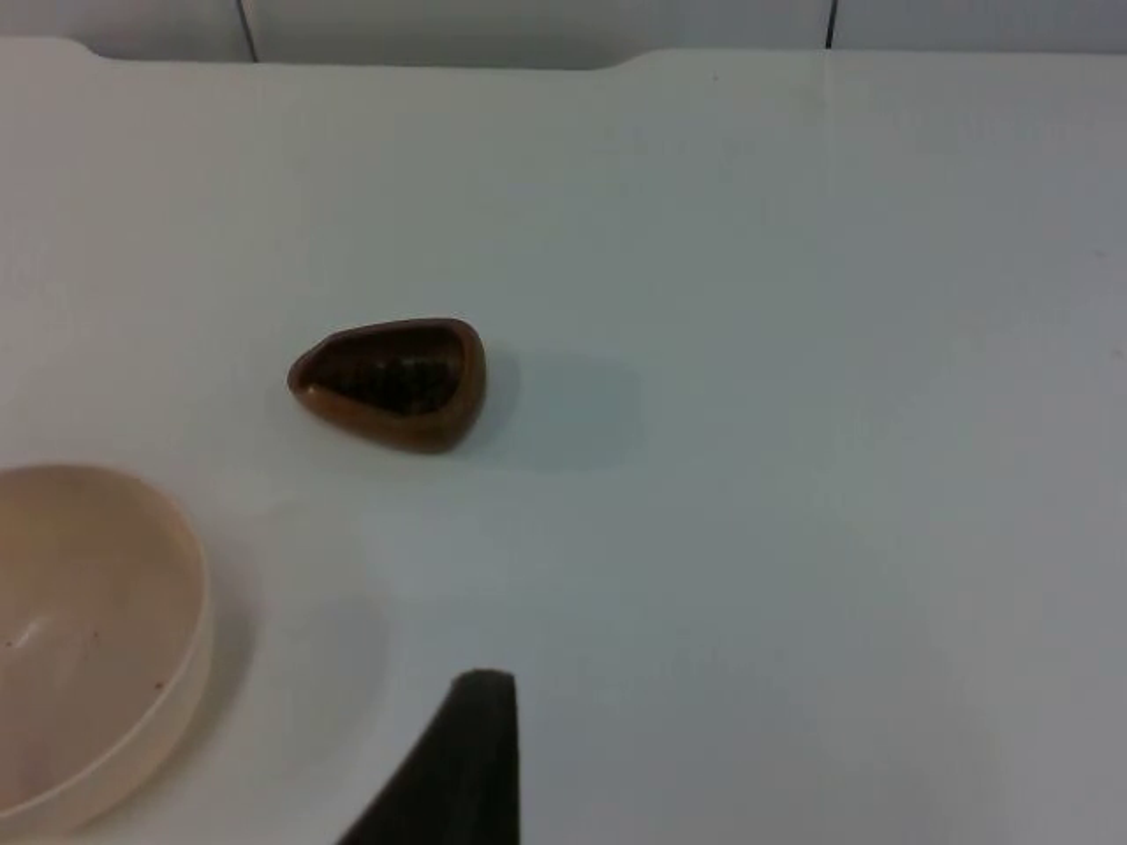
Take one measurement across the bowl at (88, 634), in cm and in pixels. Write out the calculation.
True size ≈ 12.6 cm
Edge pixels: (106, 469), (106, 808)
Size in the image = 808 - 469 = 339 px
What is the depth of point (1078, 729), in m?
0.406
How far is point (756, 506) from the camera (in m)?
0.479
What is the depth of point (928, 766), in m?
0.399
